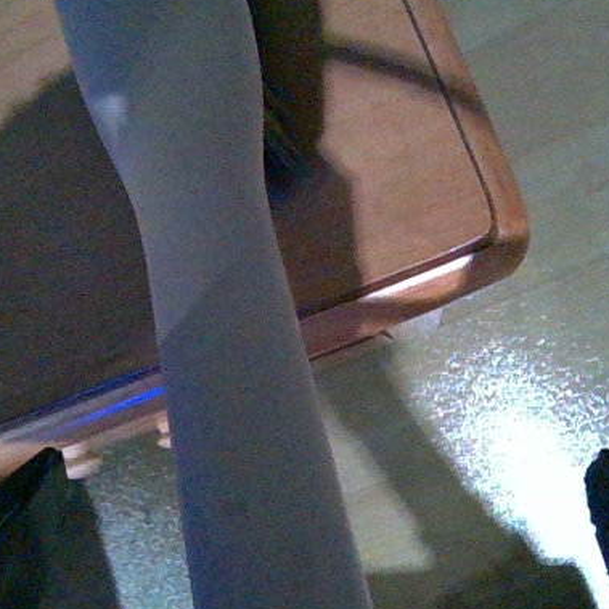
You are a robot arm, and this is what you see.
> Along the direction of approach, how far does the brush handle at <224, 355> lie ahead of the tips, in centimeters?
0.9 centimeters
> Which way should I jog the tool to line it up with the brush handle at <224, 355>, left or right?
Left
